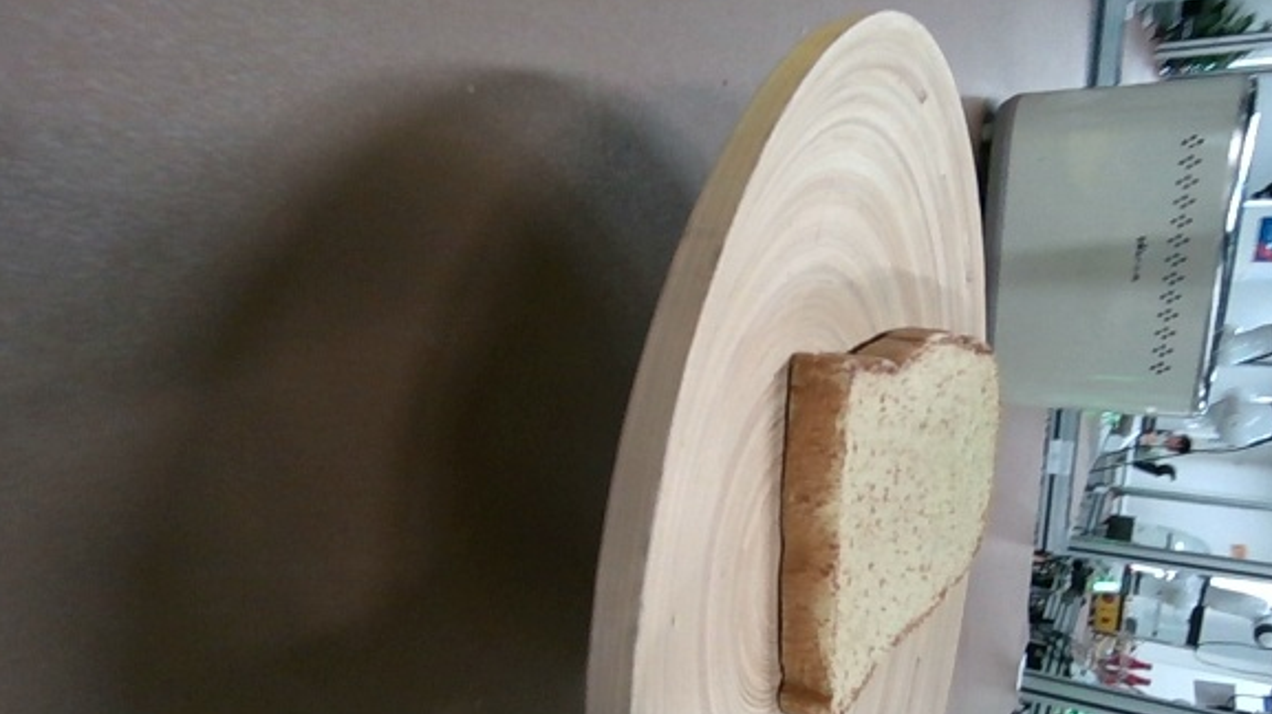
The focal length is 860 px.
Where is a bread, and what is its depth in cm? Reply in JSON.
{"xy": [891, 419], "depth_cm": 25.7}
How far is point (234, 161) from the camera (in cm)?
14.8
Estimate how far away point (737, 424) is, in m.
0.214
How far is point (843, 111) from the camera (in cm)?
20.7
